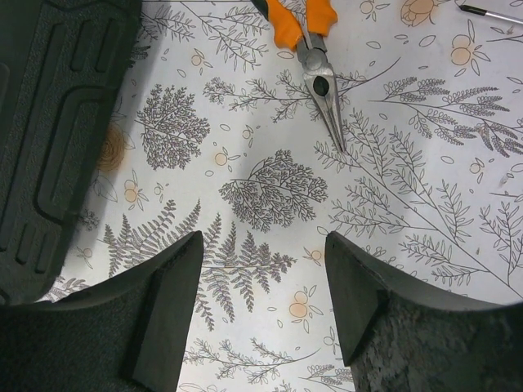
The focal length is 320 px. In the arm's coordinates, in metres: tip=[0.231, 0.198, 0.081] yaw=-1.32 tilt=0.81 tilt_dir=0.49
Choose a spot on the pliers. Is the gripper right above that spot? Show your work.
Pliers: pixel (289, 36)
Spot straight below the gripper: (290, 216)
Gap right in the picture ~ 0.002 m
Gap up in the picture ~ 0.113 m
Picture right, in the arm's axes = (cos(yaw), sin(yaw)) = (cos(-1.32), sin(-1.32)) = (0.248, -0.969)
Picture up, in the arm's axes = (-sin(yaw), cos(yaw)) = (0.969, 0.248)
Move = gap right * picture right + gap up * picture up = 0.002 * (0.248, -0.969) + 0.113 * (0.969, 0.248) = (0.110, 0.026) m
New position = tip + move = (0.231, 0.198) + (0.110, 0.026) = (0.341, 0.224) m
Length of the move = sqrt(0.110**2 + 0.026**2) = 0.113 m
Lined up (within 0.02 m)? 0.113 >= 0.02, so no
